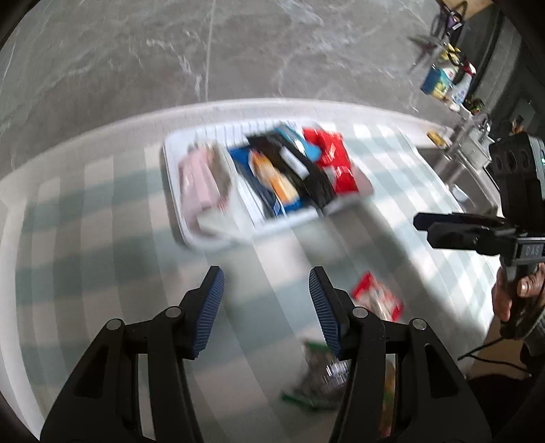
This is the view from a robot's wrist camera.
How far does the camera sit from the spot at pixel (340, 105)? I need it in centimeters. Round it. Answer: 45cm
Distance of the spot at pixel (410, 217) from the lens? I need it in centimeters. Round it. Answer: 36cm
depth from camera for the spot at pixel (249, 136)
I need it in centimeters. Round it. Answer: 31cm
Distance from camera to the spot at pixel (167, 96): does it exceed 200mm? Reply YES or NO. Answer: YES
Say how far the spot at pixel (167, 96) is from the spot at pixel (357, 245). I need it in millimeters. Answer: 387mm
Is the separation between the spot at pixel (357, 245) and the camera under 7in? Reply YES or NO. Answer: NO
